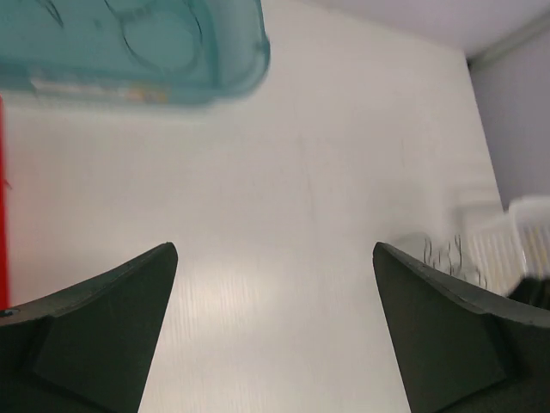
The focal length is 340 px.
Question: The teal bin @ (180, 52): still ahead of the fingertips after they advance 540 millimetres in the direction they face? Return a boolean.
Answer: False

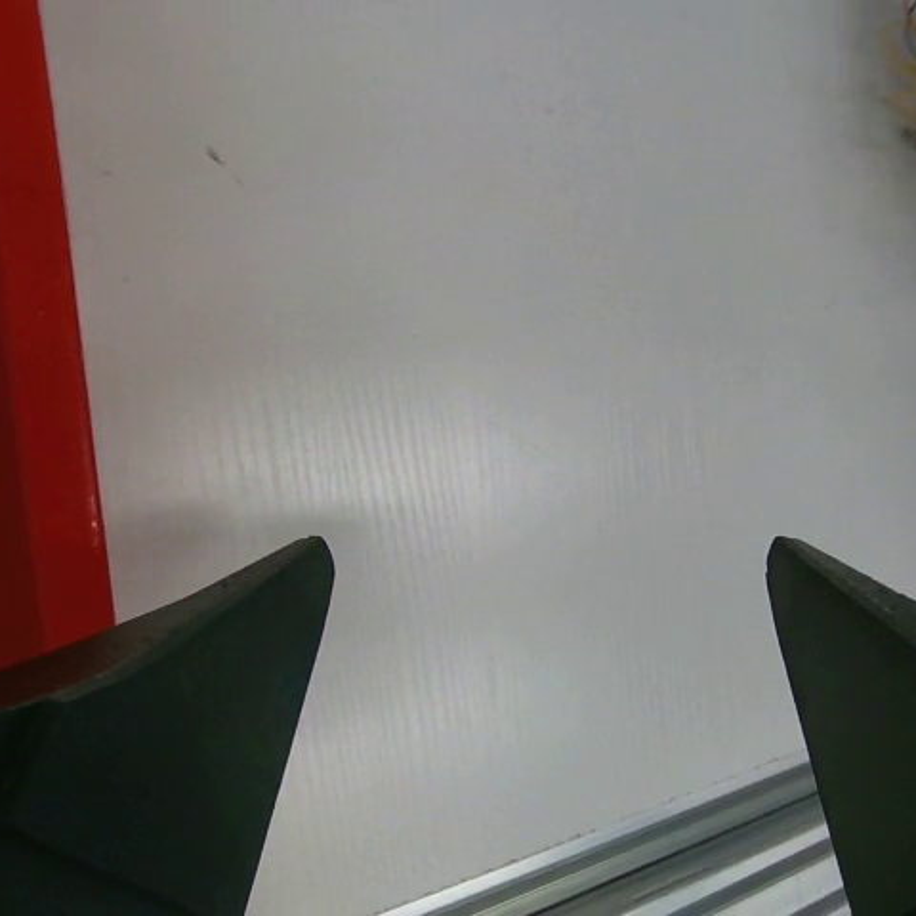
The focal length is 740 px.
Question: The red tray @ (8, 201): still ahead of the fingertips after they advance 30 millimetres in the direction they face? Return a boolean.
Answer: True

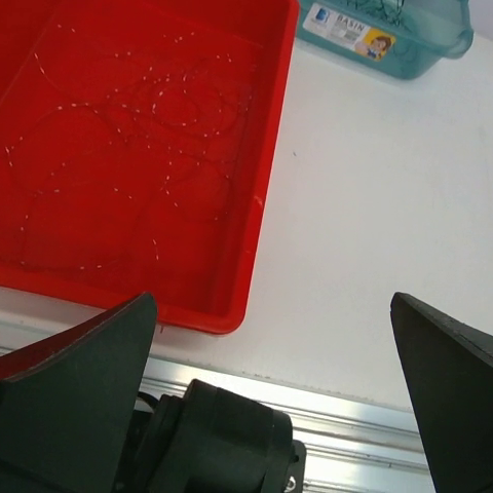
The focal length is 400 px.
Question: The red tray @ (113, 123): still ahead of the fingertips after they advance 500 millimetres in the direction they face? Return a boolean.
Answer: False

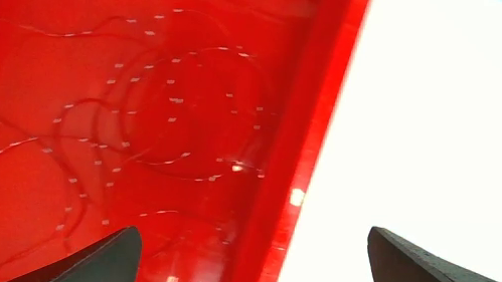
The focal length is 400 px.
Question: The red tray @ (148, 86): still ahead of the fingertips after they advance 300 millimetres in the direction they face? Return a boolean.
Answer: False

